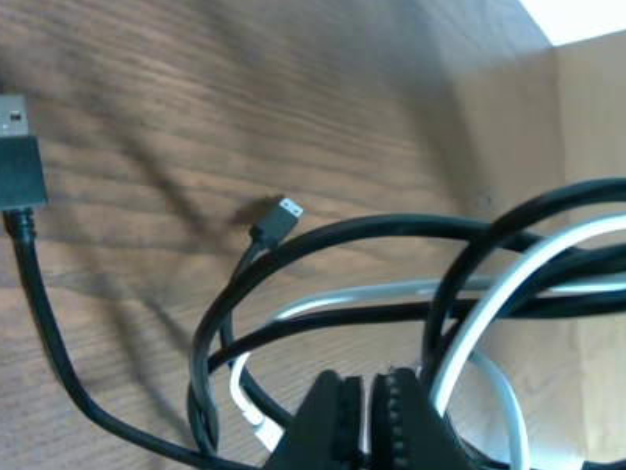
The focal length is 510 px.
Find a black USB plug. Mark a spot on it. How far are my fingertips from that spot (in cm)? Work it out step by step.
Where the fingertips would meet: at (363, 397), depth ~ 9.5 cm
Black USB plug: at (10, 145), depth ~ 14.9 cm
Forward = object depth - fingertip depth = 14.9 - 9.5 = 5.4 cm
Right of the fingertips ~ -10.5 cm
Down from the fingertips ~ -5.5 cm
Straight-line distance = sqrt(forward**2 + right**2 + down**2) = sqrt(5.4**2 + (-10.5)**2 + (-5.5)**2) = 13.0 cm
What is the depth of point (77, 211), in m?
0.173
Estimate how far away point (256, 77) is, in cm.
25.7
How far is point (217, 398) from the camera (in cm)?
22.0
